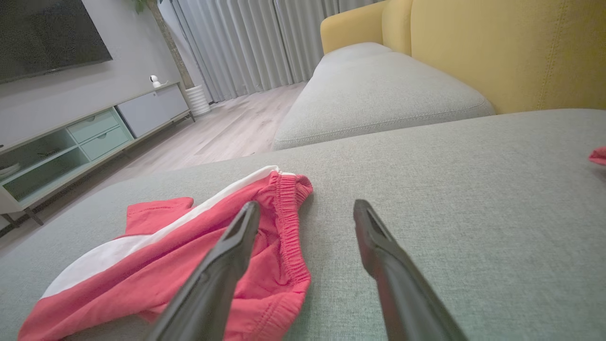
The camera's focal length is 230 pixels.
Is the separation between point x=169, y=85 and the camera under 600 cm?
yes
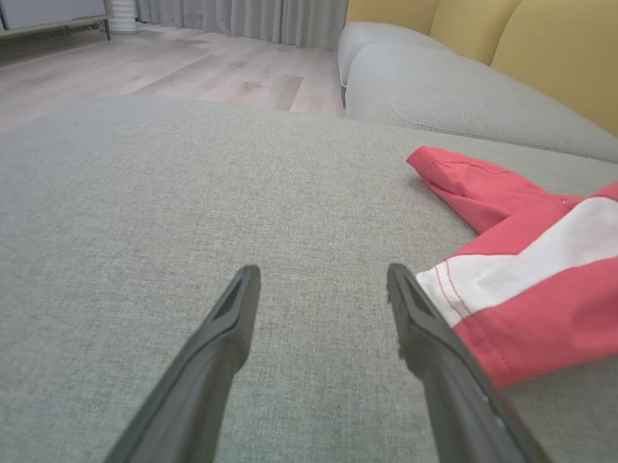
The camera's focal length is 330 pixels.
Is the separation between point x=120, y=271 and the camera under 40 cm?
yes
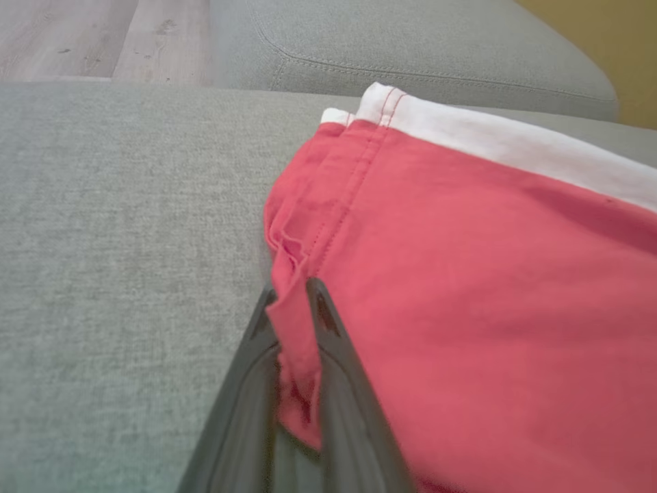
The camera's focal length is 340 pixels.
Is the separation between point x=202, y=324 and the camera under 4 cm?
no
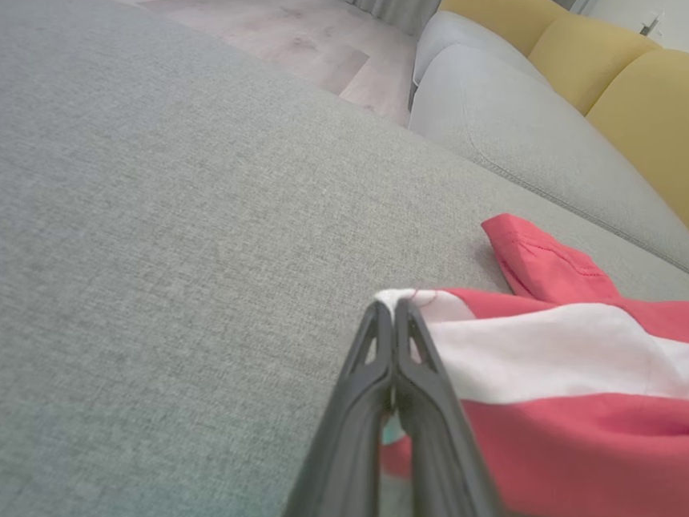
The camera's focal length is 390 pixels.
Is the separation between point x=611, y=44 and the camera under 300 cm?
yes
